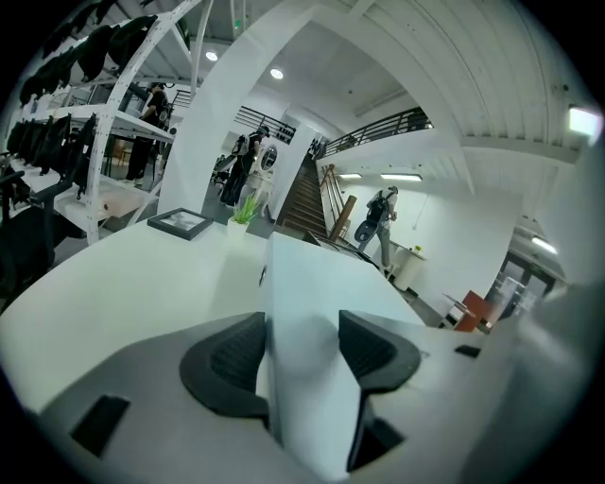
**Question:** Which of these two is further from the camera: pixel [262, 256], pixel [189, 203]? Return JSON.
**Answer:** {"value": "pixel [189, 203]"}

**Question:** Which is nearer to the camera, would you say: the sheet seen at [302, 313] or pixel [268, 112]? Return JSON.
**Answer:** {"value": "sheet seen at [302, 313]"}

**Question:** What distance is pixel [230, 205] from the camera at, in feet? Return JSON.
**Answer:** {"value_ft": 8.8}

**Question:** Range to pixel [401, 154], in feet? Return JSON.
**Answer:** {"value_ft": 8.1}

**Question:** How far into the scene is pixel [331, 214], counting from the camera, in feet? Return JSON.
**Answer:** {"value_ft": 13.4}

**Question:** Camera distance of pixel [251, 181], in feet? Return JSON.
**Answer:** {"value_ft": 8.6}

